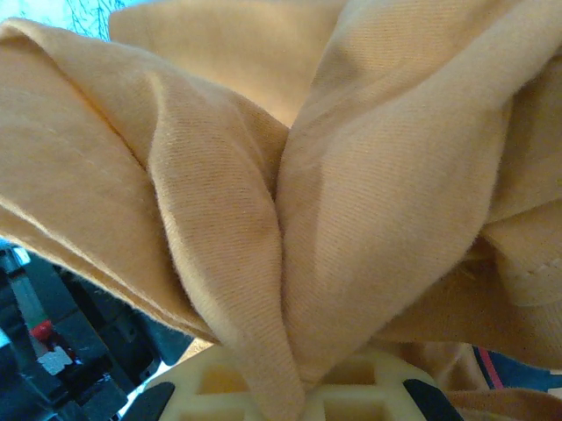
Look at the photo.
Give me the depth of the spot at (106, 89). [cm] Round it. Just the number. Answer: 7
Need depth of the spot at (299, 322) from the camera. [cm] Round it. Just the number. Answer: 6
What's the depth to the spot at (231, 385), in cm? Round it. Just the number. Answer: 7
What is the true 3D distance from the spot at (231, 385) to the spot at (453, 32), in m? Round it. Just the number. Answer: 0.09
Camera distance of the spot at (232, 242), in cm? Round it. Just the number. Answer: 6
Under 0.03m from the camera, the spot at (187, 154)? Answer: Nope.
